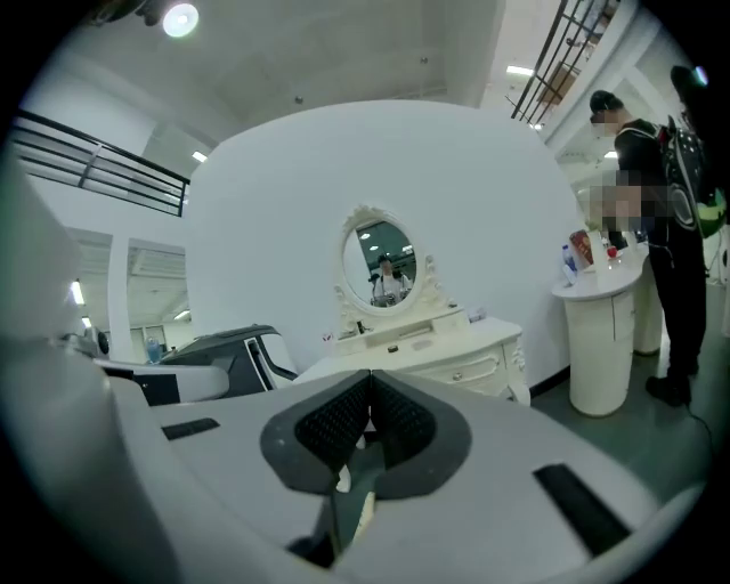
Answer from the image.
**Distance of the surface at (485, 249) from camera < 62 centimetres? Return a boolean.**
false

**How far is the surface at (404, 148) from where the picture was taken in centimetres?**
103.1

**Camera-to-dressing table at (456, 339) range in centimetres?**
67.5

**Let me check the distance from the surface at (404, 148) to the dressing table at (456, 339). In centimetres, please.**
128.5

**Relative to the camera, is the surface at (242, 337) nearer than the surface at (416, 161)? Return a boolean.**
true

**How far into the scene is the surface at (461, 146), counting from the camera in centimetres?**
96.3

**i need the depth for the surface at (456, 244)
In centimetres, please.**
95.9

